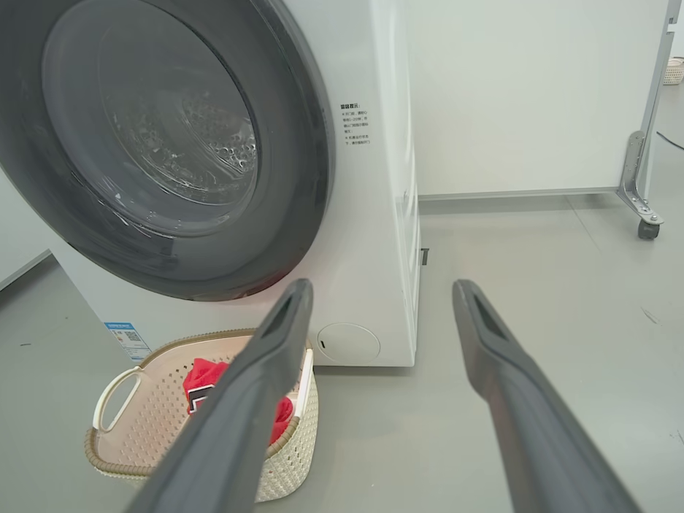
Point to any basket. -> column 141, row 411
